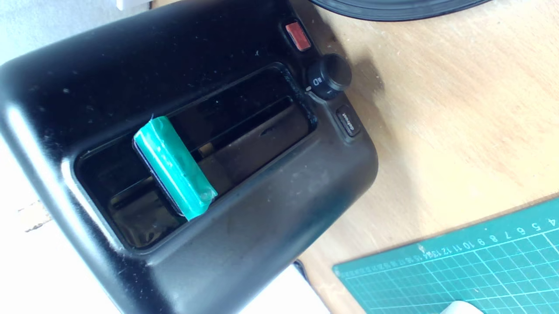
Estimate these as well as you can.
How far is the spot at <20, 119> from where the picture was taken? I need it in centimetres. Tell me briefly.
Depth: 12.7 centimeters.

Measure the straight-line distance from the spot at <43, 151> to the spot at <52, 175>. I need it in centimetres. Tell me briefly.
I'd say 1.0 centimeters.

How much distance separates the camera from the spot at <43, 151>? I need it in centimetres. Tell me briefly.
Somewhere near 12.8 centimeters.

